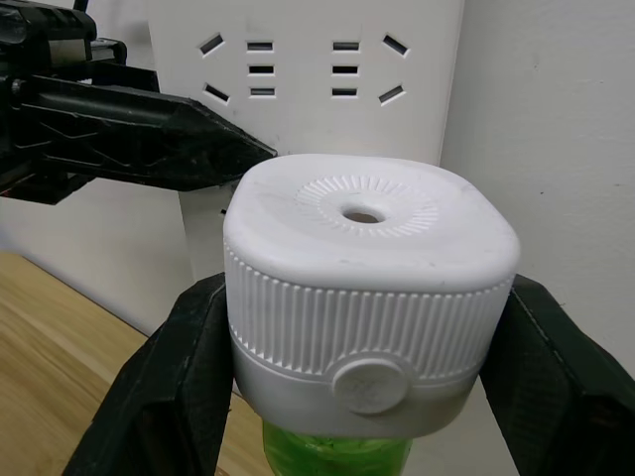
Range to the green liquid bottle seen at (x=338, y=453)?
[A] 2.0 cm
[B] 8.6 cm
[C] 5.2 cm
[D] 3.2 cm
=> [B] 8.6 cm
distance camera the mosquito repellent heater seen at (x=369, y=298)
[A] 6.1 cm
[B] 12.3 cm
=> [A] 6.1 cm
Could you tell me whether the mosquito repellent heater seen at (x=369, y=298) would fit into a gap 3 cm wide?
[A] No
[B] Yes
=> [A] No
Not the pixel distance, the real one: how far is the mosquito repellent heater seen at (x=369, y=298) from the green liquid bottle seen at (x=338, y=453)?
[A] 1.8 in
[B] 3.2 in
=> [A] 1.8 in
